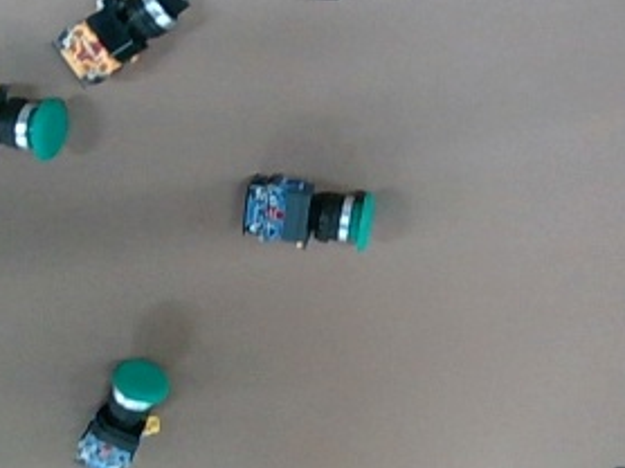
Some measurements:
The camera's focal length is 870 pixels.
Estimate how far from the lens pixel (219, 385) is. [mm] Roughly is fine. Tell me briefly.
620 millimetres or so.
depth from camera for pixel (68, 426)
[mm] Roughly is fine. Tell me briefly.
641 millimetres, roughly.
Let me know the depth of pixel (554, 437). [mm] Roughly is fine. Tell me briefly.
Approximately 613 millimetres.
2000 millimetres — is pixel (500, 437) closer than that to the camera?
yes
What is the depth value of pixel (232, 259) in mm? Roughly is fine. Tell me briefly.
Its depth is about 585 millimetres.
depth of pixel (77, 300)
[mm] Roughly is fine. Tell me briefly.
605 millimetres, roughly.
